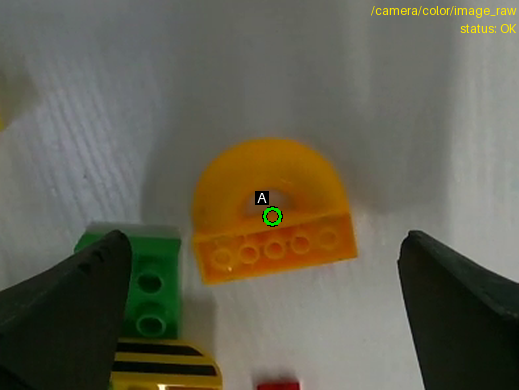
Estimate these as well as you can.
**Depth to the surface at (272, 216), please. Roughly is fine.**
157 mm.

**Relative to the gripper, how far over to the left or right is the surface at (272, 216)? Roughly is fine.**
Right: 2 mm.

